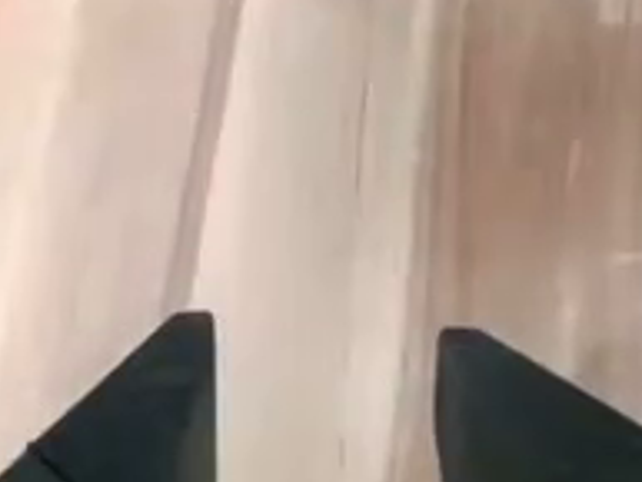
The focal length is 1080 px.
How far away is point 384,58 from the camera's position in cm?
26.6

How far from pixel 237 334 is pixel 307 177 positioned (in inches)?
1.61

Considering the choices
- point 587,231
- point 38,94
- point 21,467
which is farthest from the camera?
point 38,94

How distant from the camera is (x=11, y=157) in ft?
0.883

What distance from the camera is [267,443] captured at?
9.66 inches

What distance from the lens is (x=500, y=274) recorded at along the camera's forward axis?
0.819ft

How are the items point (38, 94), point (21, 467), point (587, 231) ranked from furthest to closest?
point (38, 94)
point (587, 231)
point (21, 467)

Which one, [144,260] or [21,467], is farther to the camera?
[144,260]

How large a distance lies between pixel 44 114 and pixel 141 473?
0.700ft

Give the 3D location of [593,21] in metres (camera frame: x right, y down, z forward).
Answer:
(0.065, -0.053, 0.263)

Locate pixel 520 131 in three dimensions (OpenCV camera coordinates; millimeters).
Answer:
(46, -26, 258)

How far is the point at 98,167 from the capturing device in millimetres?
266

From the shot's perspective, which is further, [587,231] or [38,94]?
[38,94]

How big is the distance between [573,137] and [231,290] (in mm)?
88

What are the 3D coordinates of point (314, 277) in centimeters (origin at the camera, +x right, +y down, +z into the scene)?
(-0.2, 0.8, 25.4)

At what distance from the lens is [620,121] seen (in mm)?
256

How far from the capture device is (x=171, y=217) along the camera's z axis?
0.855 feet

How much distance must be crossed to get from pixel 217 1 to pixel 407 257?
83 millimetres

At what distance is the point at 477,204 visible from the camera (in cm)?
25.5

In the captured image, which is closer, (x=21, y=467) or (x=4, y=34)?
(x=21, y=467)

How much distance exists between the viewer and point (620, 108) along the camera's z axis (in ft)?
0.844

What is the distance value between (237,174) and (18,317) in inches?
2.50
